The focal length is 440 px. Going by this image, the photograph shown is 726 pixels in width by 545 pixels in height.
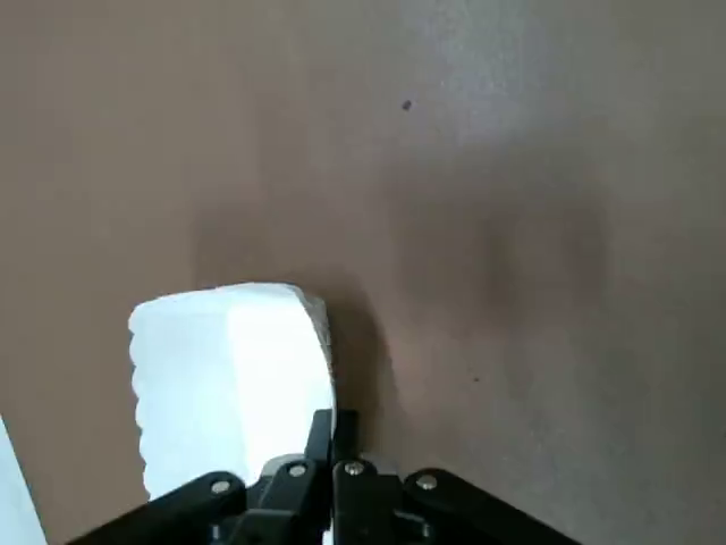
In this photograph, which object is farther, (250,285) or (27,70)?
(27,70)

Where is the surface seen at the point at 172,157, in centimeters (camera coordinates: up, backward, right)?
(5.1, -18.9, -8.3)

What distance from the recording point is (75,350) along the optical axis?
0.241 metres

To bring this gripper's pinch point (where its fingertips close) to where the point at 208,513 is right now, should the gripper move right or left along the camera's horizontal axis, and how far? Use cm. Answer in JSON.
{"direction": "left", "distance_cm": 2.5}

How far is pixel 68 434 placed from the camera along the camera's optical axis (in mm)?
260

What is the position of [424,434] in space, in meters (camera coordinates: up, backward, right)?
(-0.064, -0.175, 0.024)

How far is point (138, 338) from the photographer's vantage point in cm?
17.4

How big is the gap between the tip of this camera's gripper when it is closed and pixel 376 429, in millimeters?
32

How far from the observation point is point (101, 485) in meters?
0.259

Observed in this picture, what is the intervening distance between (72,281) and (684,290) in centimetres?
27.0

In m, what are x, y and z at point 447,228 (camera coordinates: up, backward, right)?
(0.016, -0.155, 0.029)

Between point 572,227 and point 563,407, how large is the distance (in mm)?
63

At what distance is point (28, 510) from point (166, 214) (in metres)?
0.249

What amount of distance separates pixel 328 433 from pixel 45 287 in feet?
0.655

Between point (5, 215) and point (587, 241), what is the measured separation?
0.933 ft

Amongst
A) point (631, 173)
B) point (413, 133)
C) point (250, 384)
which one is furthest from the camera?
point (250, 384)

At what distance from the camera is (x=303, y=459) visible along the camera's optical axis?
113 mm

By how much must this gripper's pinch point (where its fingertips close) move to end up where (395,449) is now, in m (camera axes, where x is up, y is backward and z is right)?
(-0.018, -0.026, 0.021)

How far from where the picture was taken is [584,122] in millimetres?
133

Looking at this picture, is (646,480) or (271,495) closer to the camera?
(271,495)

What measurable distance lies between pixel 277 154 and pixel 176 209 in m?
0.058

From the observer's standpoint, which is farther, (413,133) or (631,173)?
(413,133)

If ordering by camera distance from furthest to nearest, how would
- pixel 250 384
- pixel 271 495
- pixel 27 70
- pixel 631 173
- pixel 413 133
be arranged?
pixel 27 70 > pixel 250 384 > pixel 413 133 > pixel 631 173 > pixel 271 495

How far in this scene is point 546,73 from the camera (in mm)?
134

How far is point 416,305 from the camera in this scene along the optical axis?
165 mm

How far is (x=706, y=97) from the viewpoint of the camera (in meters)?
0.121

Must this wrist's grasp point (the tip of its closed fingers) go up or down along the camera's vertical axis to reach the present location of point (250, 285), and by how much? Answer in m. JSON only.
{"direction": "up", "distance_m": 0.050}
